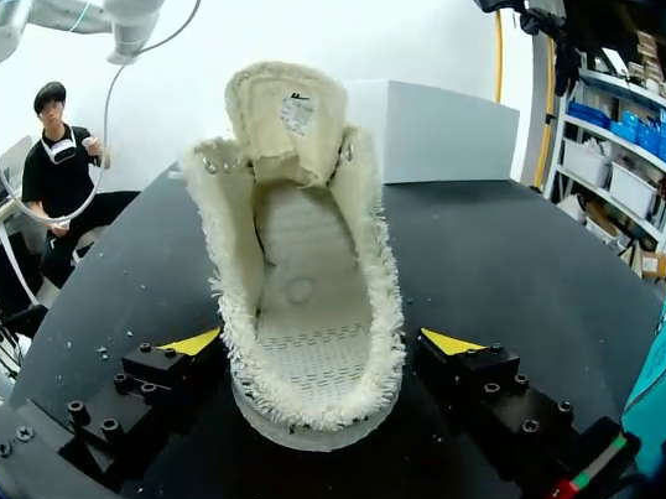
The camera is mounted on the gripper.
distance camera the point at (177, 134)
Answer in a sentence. From the look of it, the point at (177, 134) is 1250 millimetres from the camera.
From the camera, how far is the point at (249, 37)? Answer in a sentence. From the look of it, the point at (249, 37) is 1049 millimetres from the camera.
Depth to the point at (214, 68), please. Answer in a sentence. Measured from the camera, the point at (214, 68) is 1103 millimetres away.
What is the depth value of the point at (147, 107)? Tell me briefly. The depth of the point at (147, 107) is 1091 millimetres.
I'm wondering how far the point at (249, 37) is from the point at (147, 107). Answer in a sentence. The vector from the point at (147, 107) to the point at (249, 37) has a length of 723 millimetres.
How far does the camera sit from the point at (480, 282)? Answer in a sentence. From the lens, the point at (480, 282) is about 177 millimetres away.
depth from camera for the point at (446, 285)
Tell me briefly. The point at (446, 285) sits 176 millimetres from the camera.
